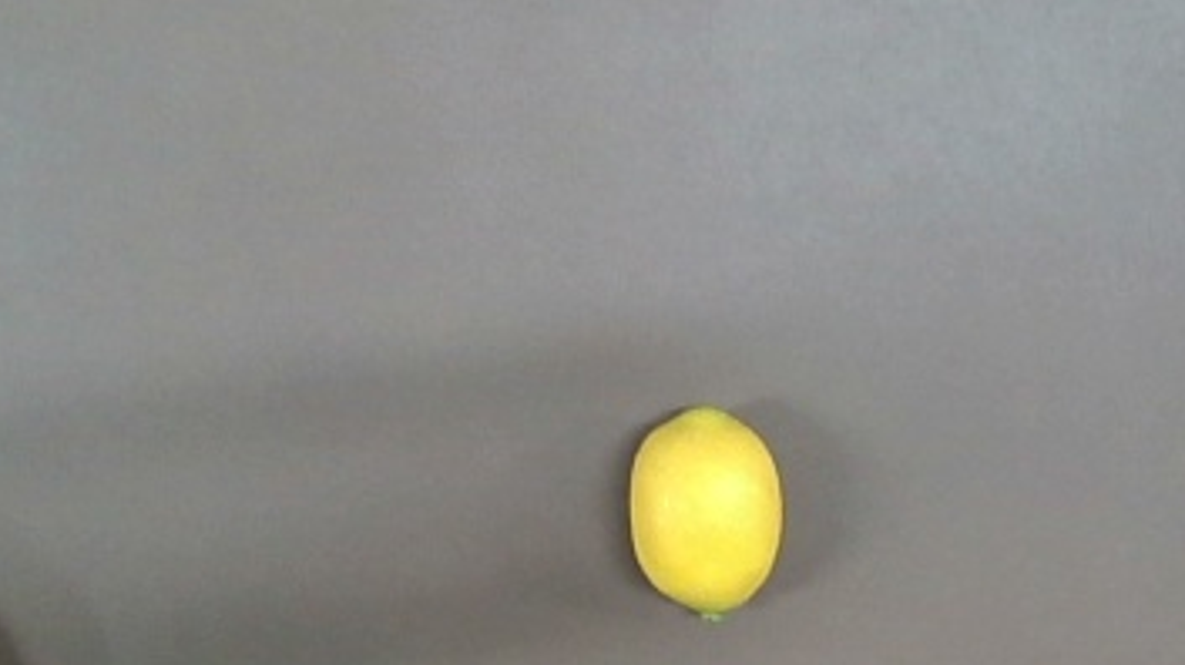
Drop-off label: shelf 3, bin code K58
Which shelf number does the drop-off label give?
Shelf 3
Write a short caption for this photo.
Single fruit on a plain surface
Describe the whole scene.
A yellow lemon with greenish ends rests on a plain grey surface, below and a little right of the middle of the view. Soft shadows fall on the surface around it. Apart from a small dark patch at the bottom left corner, the rest of the view is empty.
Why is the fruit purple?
It isn't purple; it's yellow.
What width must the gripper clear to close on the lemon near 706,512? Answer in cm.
about 6.4 cm
